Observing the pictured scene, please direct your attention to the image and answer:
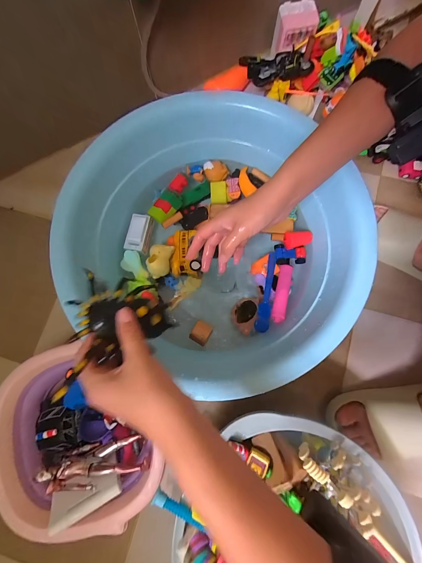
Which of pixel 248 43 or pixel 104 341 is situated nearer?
pixel 104 341

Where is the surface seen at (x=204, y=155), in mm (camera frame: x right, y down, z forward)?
(-13, -241, 452)

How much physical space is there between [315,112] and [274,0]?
0.225 m

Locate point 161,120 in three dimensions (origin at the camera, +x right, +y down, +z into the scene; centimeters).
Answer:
(-8.2, -26.5, 38.9)

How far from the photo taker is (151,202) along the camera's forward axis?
18.43 inches

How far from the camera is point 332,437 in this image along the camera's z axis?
1.068 feet

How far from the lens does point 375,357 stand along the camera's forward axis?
0.455 meters

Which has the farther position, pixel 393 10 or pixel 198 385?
pixel 393 10

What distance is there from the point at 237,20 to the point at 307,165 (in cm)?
42.1

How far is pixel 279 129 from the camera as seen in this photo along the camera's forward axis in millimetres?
384

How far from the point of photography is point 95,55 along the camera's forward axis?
0.468 m

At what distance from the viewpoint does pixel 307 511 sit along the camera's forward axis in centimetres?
21.1

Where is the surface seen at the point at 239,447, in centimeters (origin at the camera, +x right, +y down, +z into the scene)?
(3.8, 22.3, 31.8)

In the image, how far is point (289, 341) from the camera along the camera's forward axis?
1.108 ft

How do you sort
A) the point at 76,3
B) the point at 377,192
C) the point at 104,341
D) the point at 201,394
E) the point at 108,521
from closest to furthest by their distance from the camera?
the point at 104,341
the point at 201,394
the point at 108,521
the point at 76,3
the point at 377,192

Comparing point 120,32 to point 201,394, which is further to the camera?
point 120,32

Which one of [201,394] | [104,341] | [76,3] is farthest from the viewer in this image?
[76,3]

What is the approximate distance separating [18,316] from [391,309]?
0.817 metres

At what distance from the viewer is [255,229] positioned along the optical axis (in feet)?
0.956

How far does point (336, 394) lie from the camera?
0.440m

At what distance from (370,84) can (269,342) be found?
333 millimetres

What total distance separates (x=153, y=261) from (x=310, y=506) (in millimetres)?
382

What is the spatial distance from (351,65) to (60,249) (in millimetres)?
672
